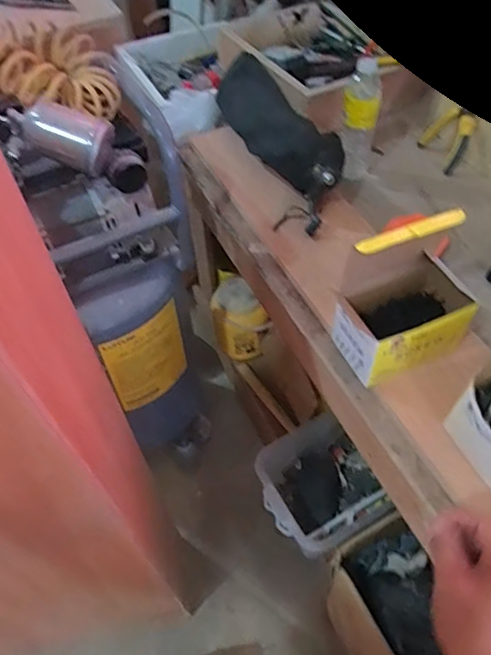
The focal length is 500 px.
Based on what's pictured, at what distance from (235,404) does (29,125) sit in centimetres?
103.0

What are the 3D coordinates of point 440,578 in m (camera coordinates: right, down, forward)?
(0.146, 0.187, 0.372)

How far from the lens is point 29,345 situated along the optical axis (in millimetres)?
381

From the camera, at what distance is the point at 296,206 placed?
0.839 meters

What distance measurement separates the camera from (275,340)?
1277 mm

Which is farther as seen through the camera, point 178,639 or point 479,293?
point 178,639

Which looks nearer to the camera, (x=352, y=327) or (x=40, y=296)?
(x=40, y=296)

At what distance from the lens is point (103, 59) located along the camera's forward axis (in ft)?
2.551

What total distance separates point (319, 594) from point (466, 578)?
0.955m

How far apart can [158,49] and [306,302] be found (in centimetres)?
95.1

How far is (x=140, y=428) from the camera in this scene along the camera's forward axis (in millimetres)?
1173

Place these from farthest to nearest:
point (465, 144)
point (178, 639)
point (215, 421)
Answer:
point (215, 421) → point (178, 639) → point (465, 144)

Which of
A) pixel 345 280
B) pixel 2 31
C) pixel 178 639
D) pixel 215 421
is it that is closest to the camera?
pixel 345 280

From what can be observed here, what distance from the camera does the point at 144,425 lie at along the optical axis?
1181mm

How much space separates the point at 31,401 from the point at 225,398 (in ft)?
3.907

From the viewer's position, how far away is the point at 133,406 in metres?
1.113

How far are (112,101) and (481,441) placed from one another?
0.694 m

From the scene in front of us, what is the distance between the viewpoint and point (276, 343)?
4.214 ft

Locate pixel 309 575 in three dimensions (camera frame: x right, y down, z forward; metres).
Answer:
(0.157, 0.608, 1.224)

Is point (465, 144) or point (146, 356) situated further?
point (146, 356)

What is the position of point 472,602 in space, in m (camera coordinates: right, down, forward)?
(0.158, 0.191, 0.347)

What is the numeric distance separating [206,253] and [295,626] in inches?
37.28

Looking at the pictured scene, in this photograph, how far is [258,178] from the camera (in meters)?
0.884
